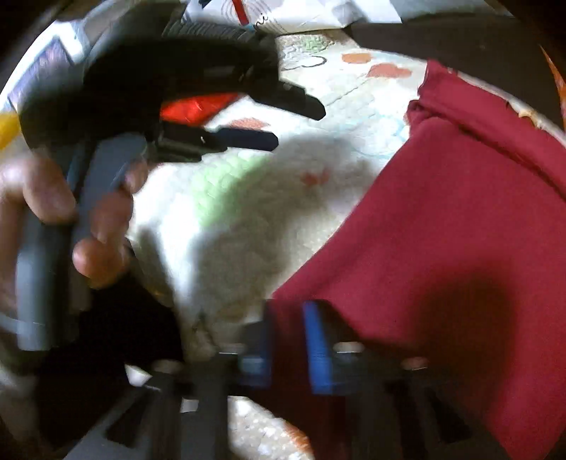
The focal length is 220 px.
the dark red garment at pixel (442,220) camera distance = 11.5 cm
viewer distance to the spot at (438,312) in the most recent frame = 9.5 cm
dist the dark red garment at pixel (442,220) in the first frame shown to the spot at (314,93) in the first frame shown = 28.7 cm
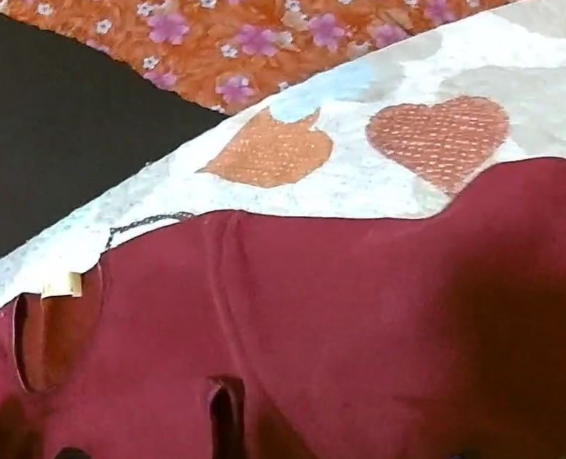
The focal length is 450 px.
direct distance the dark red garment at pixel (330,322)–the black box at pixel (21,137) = 36.2 cm
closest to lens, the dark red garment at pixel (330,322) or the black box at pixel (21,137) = the dark red garment
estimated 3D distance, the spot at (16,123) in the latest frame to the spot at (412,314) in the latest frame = 39.1 cm
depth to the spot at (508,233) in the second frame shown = 17.4 cm
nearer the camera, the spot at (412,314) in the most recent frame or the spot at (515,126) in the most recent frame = the spot at (412,314) in the most recent frame
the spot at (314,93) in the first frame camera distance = 27.8 cm
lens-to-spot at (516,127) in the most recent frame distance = 24.6 cm
